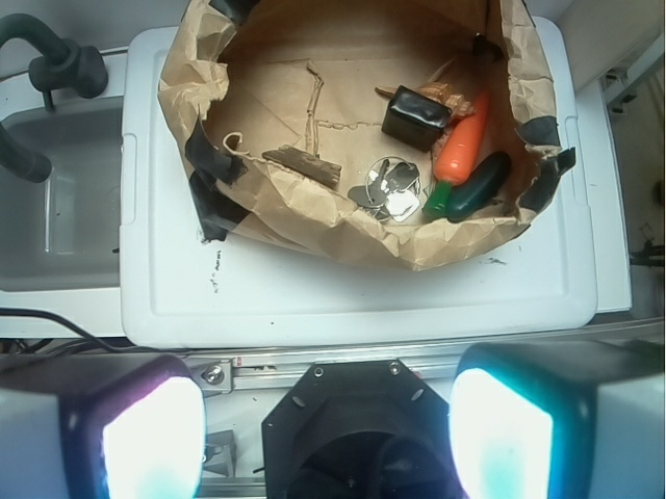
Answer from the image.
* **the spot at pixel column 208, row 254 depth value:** 29.9 cm
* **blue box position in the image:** blue box not found
